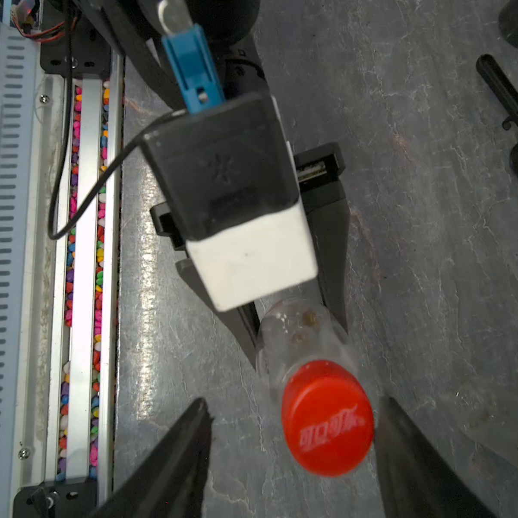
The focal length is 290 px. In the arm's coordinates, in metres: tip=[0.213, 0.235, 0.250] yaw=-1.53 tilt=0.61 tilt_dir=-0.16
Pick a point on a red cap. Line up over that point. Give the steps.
Red cap: at (326, 417)
Where the gripper would land: (293, 417)
Error right in the picture ~ 0.009 m
Error up in the picture ~ 0.003 m
Picture right, in the arm's axes = (cos(yaw), sin(yaw)) = (cos(-1.53), sin(-1.53)) = (0.041, -0.999)
Picture up, in the arm's axes = (-sin(yaw), cos(yaw)) = (0.999, 0.041)
Move = error right * picture right + error up * picture up = 0.009 * (0.041, -0.999) + 0.003 * (0.999, 0.041) = (0.003, -0.009) m
Target = tip + move = (0.213, 0.235) + (0.003, -0.009) = (0.216, 0.226) m
Distance to move = sqrt(0.003**2 + (-0.009)**2) = 0.009 m
Already lined up (within 0.02 m)? 0.009 < 0.02, so yes
